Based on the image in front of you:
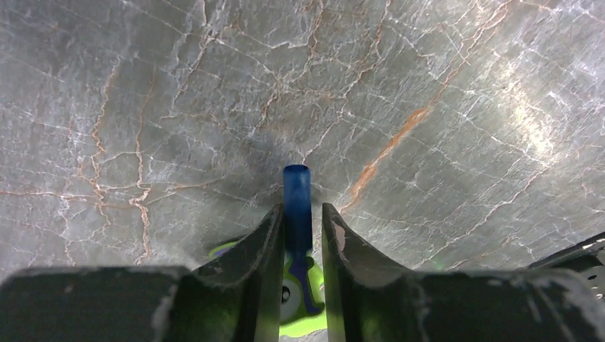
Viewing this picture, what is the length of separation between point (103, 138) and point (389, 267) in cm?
11.6

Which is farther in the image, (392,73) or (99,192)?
(99,192)

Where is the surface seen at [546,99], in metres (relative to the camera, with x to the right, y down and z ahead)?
(0.100, -0.031, 0.128)

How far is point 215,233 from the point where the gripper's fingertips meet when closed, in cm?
4.9

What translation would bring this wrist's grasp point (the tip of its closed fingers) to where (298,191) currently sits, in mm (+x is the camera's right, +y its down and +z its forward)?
(-2, -10, -16)

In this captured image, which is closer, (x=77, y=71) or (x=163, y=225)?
(x=77, y=71)

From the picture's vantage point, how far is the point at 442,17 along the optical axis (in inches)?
4.07

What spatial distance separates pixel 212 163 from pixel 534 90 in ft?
0.450

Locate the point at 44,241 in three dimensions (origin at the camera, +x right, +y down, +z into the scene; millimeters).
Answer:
(-131, 34, 152)

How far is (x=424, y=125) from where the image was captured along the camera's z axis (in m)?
0.131

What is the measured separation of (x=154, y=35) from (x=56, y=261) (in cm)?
14.0

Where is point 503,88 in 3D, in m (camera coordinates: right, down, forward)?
(0.079, -0.034, 0.123)

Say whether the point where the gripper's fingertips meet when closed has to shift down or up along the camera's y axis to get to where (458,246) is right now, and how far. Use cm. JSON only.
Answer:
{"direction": "down", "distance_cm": 2.7}

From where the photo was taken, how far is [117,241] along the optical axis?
0.157m

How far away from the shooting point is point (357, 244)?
95 millimetres

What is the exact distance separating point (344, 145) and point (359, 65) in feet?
0.114

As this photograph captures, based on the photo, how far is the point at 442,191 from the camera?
0.158 meters

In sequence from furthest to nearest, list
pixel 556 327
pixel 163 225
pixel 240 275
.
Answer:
pixel 163 225
pixel 240 275
pixel 556 327

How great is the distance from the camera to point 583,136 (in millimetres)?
144

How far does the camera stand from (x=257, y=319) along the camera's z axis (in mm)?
73

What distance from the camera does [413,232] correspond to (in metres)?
0.177

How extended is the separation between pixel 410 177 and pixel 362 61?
6.5cm

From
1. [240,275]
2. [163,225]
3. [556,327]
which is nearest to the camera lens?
[556,327]

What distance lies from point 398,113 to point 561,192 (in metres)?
0.116

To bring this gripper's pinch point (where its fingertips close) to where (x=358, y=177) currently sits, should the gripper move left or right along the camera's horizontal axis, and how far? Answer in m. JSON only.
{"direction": "right", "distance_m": 0.026}

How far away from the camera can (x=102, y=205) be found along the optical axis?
142mm

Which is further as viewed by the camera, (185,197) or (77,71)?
(185,197)
